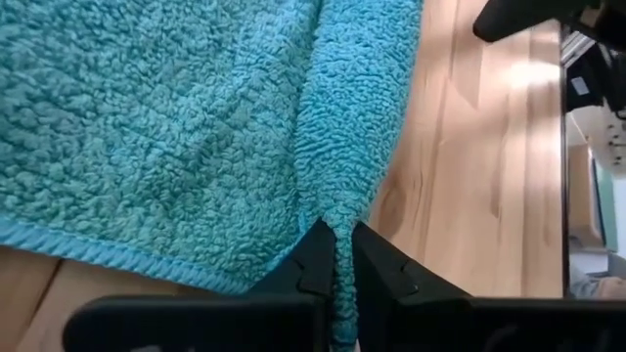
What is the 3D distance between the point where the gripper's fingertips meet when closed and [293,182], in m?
0.027

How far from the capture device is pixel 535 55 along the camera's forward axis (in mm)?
292

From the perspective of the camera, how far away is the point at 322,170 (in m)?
0.112

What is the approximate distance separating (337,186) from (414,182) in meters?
0.057

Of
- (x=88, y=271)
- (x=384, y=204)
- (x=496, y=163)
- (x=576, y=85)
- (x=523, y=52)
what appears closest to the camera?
(x=88, y=271)

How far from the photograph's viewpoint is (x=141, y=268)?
0.080 m

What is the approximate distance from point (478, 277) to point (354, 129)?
130 mm

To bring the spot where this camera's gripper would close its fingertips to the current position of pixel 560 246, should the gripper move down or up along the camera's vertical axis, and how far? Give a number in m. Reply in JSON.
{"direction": "down", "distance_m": 0.045}

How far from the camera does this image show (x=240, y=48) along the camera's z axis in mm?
113

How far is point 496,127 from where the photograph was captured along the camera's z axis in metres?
0.220

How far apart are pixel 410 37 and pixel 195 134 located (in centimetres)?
9.8

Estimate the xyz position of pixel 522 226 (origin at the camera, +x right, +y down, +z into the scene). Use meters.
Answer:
(0.158, 0.036, 0.239)

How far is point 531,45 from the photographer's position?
288 mm

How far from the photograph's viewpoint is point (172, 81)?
9.6 cm

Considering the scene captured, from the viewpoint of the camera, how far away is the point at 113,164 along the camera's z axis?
0.270ft

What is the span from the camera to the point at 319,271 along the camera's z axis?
0.068 m

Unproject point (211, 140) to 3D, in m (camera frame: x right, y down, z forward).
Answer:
(-0.033, -0.012, 0.101)

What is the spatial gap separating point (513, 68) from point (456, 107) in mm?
112

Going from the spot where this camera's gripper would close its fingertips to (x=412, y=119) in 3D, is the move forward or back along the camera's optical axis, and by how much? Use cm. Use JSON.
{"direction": "forward", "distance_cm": 4.3}

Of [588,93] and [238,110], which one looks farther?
[588,93]

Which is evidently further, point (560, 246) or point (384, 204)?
point (560, 246)

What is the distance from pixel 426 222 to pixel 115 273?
0.129m

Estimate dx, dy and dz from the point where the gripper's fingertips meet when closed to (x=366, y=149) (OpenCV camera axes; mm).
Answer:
(8, -30, 5)

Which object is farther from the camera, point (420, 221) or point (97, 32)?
point (420, 221)

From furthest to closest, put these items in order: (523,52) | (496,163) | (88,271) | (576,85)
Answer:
(576,85)
(523,52)
(496,163)
(88,271)

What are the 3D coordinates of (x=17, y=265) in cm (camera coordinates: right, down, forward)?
(-5.8, 1.7, 6.1)
